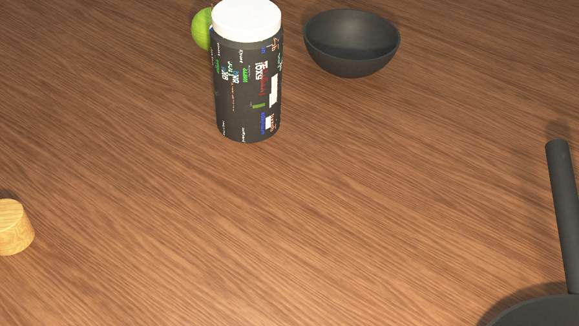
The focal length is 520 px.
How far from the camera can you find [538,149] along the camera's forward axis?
0.634m

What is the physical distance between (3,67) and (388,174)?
52.8cm

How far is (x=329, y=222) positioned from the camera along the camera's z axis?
0.542 m

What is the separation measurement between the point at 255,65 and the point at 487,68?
1.260 feet

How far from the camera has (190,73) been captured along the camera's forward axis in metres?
0.713

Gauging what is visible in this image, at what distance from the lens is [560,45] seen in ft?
2.628

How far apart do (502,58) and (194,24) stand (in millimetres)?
447

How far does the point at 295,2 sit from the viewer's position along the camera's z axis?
86.2cm

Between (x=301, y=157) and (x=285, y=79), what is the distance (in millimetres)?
151

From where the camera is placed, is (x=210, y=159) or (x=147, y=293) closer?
(x=147, y=293)

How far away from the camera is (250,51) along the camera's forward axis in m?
0.524

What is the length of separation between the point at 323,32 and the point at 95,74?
0.319 metres

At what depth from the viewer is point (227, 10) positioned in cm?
53.6

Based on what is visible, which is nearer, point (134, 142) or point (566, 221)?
point (566, 221)

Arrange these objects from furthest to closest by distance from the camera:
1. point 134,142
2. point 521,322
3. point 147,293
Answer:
point 134,142, point 147,293, point 521,322

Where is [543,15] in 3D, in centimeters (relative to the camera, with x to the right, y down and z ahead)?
(42.0, -24.4, 86.5)

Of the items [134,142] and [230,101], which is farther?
[134,142]

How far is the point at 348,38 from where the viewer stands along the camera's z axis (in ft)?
2.503

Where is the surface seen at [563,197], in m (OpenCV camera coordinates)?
(0.260, 0.033, 0.497)

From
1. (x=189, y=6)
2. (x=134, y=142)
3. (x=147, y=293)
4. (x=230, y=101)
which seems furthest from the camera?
(x=189, y=6)

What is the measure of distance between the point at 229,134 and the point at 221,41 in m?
0.121

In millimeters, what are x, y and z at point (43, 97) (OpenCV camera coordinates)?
(-312, -83, 665)

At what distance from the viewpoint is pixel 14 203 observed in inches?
19.53
